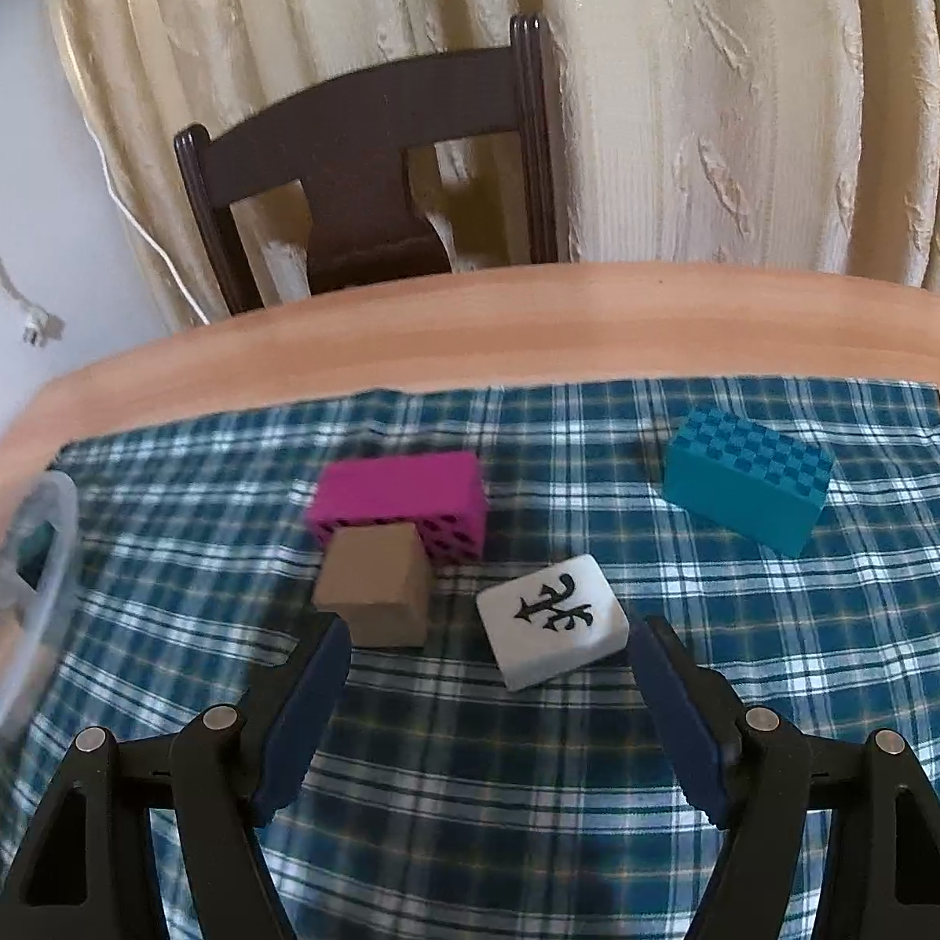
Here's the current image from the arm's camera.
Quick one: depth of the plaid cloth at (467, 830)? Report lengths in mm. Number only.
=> 109
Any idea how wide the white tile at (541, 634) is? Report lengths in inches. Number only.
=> 1.5
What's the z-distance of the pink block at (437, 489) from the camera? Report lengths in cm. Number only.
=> 16.0
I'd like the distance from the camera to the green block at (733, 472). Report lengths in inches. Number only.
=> 5.8
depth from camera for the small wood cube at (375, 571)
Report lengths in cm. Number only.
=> 14.1
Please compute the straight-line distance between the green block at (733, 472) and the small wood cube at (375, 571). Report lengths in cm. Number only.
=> 11.9
